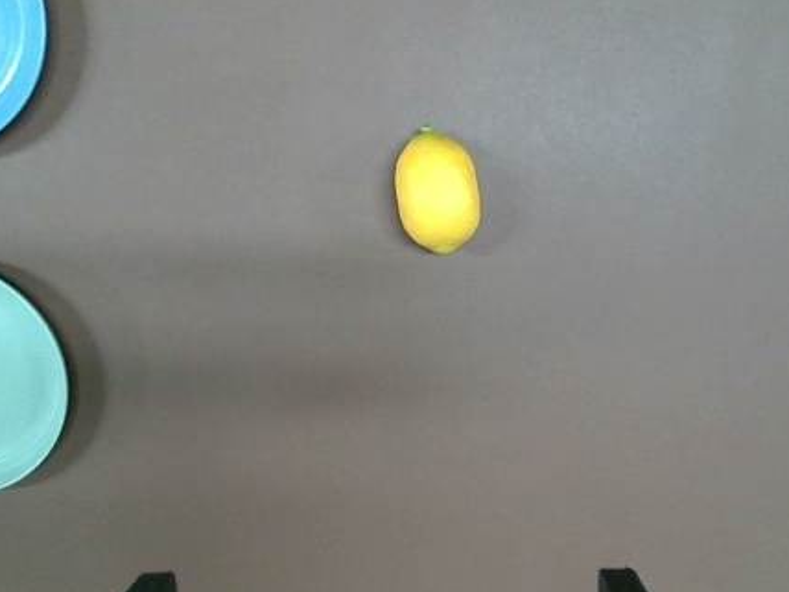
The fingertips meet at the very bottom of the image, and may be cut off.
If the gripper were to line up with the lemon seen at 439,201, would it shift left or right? Right.
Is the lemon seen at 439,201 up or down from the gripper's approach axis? Up.
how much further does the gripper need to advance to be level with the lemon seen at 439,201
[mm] 357 millimetres.
